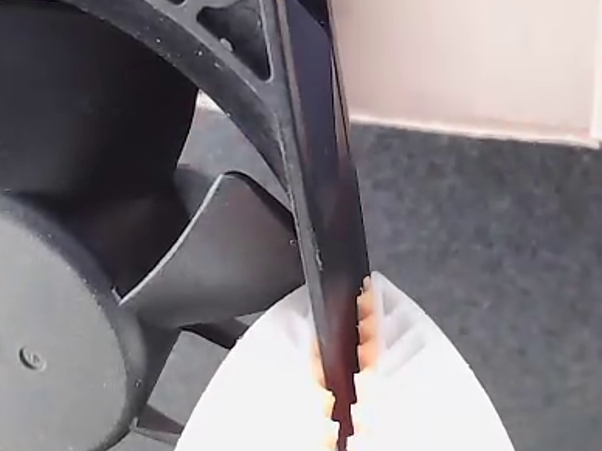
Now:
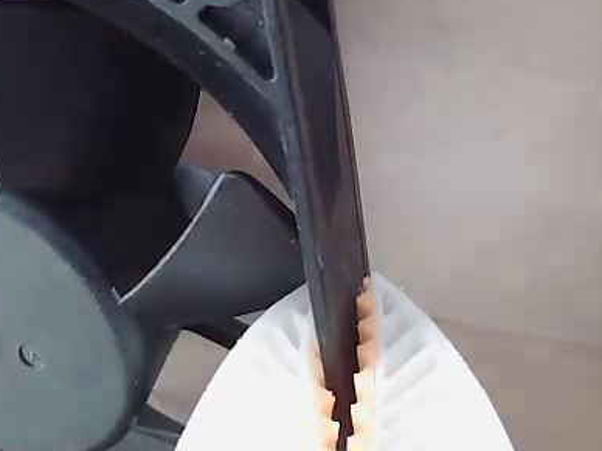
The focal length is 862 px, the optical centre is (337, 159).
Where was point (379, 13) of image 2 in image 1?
out of view
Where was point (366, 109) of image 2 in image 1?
out of view
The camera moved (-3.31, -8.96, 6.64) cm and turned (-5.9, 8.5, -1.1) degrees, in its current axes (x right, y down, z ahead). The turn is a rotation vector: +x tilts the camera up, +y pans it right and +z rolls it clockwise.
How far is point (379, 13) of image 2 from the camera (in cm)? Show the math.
Match in image 1: out of view, so can't triangulate
Depth by eye ≈ 22.6 cm
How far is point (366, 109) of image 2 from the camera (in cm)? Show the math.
Match in image 1: out of view, so can't triangulate
Depth by eye ≈ 23.0 cm
